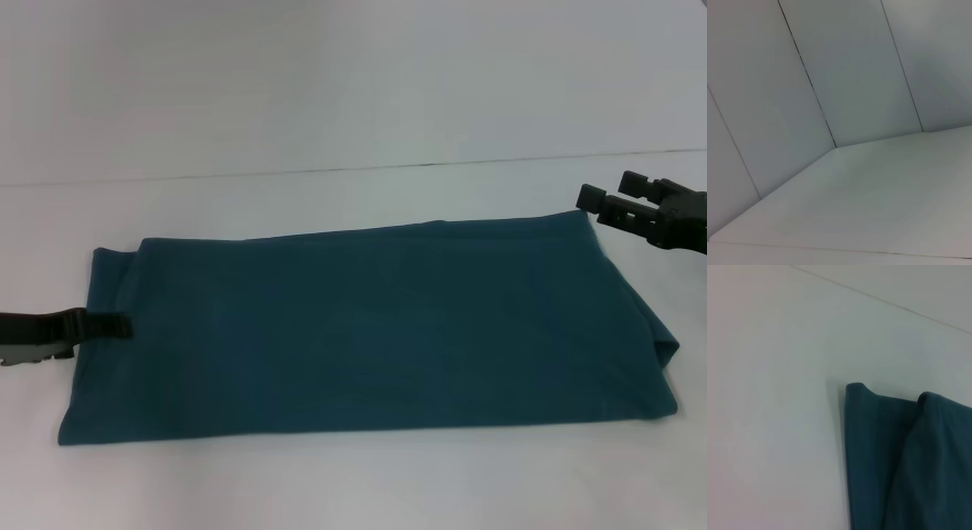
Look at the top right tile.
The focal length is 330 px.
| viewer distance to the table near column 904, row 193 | 71 cm |
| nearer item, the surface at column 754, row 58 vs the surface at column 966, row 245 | the surface at column 966, row 245 |
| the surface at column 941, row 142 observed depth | 93 cm |
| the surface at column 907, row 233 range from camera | 56 cm |
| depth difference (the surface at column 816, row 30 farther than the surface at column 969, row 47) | 27 cm |
